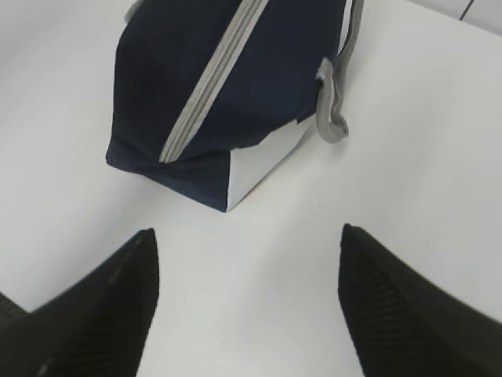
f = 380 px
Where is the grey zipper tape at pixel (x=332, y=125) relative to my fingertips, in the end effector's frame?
3.0 in to the right; 1.0 in down; 8.7 in forward
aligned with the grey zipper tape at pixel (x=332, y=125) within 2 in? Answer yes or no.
No
